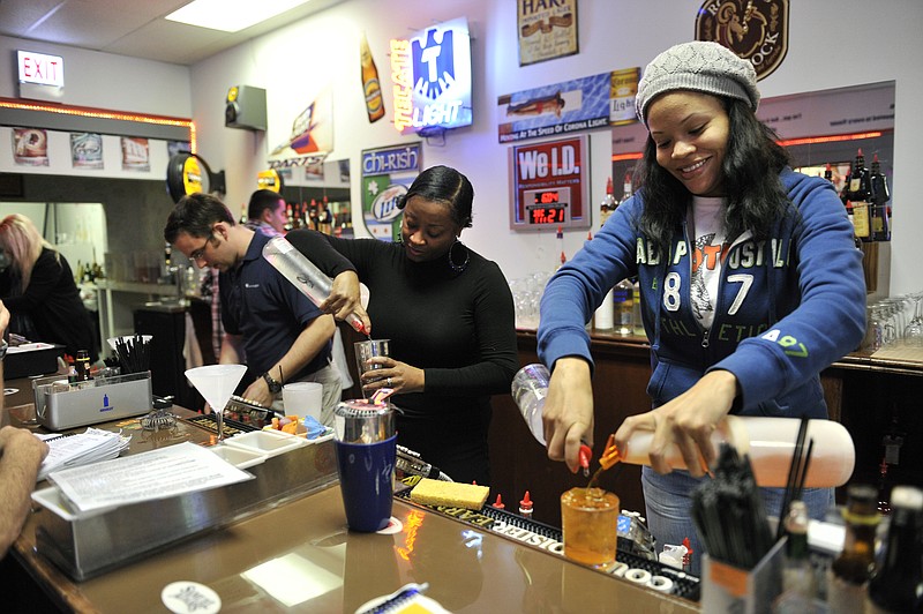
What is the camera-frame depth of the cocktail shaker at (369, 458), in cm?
124.9
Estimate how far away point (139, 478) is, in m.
1.258
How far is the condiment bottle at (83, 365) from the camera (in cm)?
232.6
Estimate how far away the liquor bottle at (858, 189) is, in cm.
280.9
